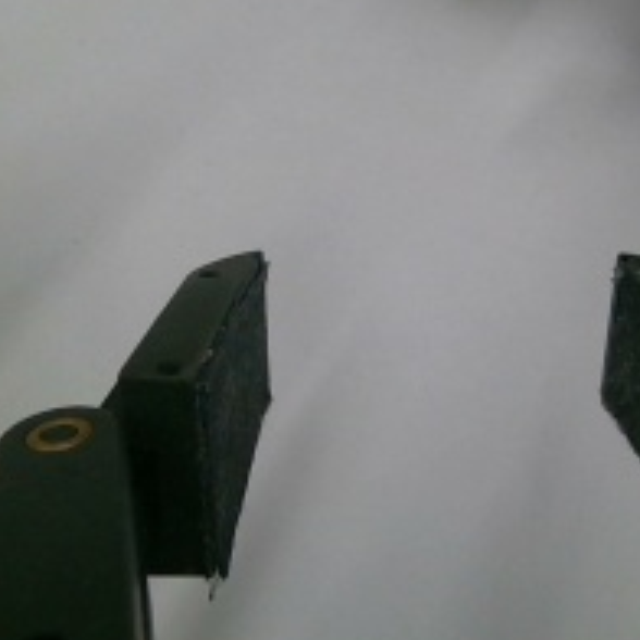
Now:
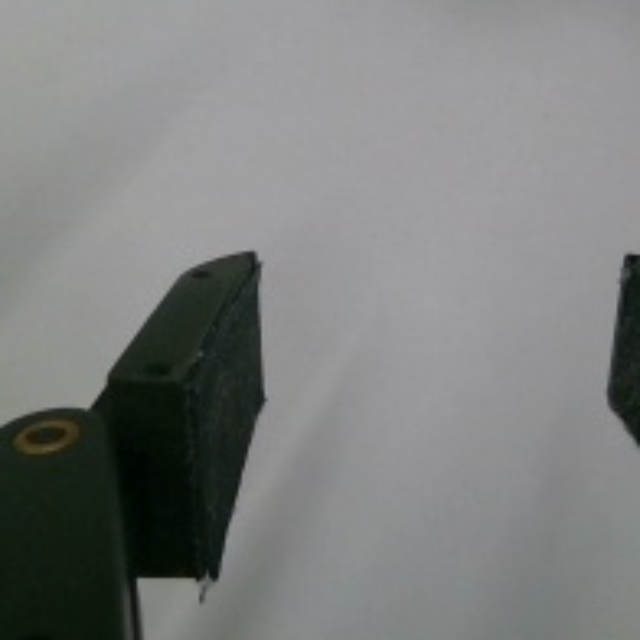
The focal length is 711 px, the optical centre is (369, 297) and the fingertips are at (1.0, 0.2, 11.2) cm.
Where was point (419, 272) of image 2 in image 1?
[427, 284]
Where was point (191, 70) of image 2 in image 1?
[203, 74]
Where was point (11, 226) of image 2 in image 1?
[17, 239]
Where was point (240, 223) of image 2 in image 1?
[251, 232]
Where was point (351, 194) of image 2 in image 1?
[360, 201]
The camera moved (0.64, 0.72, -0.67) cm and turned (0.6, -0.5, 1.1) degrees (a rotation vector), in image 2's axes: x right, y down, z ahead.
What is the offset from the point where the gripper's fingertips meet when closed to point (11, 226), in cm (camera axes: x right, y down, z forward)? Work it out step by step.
Same point in image 1: (17, 239)
Lens distortion: small
With the camera's turn undone = (17, 239) rotated by (-0.6, 0.5, -1.1) degrees = (24, 253)
Shift in y = 253 - 226 = 27 px
Pixels from centre = 253 - 297 = -44 px
Depth = (focal length · move down - pixels from centre · move ahead) / shift = (711 · 0.72 - (-44) · (-0.67)) / 27 = (511.92 - 29.48) / 27 = 482.44 / 27 = 17.9 cm
Right of the camera = (x - centre x) · depth / focal length = (11 - 369) · 17.9 / 711 = -9.0 cm
Down from the camera = (y - centre y) · depth / focal length = (226 - 297) · 17.9 / 711 = -1.8 cm
Offset = (right, down, depth) - fingertips = (-9.0, -1.8, 17.9) - (1.0, 0.2, 11.2) = (-10.0, -2.0, 6.7) cm
Between the fingers? no
